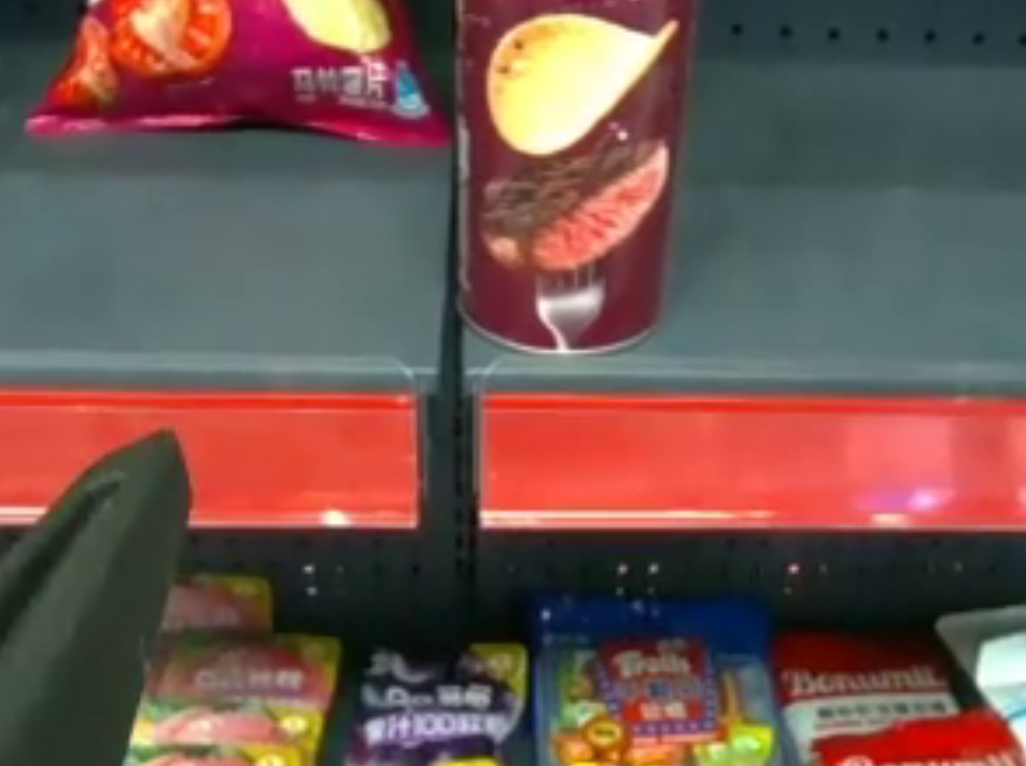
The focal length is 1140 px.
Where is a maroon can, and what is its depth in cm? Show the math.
Position in the image: (583, 110)
Edges: (463, 117), (681, 117)
Apparent span = 681 - 463 = 218 px
Real span: about 6.0 cm
Depth = focal length * real span / apparent span = 1140 * 6.0 / 218 = 31.4 cm
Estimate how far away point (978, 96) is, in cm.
54.1
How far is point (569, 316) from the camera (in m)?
0.334
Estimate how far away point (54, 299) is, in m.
0.355
